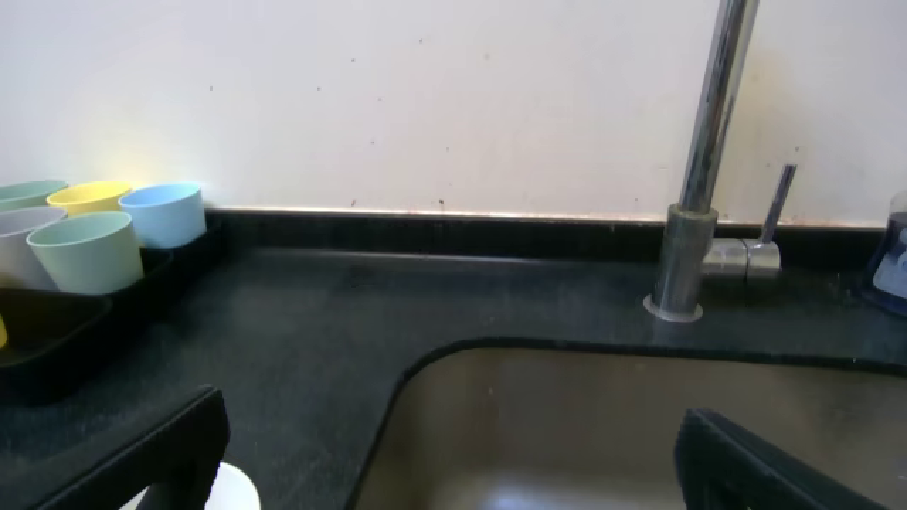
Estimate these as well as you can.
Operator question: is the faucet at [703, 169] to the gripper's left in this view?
no

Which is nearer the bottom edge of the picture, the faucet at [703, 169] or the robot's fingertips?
the robot's fingertips

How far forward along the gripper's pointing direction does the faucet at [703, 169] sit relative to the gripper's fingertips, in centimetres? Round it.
28

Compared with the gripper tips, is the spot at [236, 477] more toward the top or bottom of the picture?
bottom

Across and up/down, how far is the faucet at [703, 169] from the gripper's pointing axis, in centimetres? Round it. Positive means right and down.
[19, 4]

